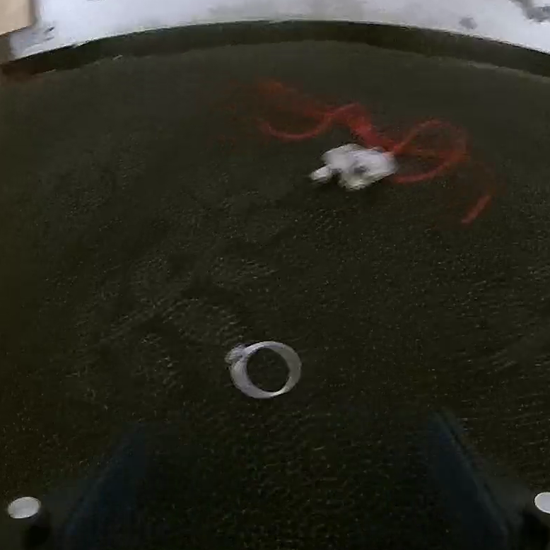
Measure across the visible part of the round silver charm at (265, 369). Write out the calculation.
Physical span ≈ 2.3 cm
Edge pixels: (231, 376), (300, 363)
Apparent span = sqrt((300 - 231)^2 + (376 - 363)^2) = 70 px
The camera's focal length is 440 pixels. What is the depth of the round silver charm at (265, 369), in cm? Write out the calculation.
Distance from the camera = focal length * physical span / apparent span = 440 * 2.3 / 70 = 14.5 cm
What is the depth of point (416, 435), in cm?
12.8
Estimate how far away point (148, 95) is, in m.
0.255
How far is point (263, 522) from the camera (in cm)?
11.4
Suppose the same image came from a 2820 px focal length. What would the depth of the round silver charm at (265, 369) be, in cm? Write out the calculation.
Distance from the camera = focal length * physical span / apparent span = 2820 * 2.3 / 70 = 92.7 cm
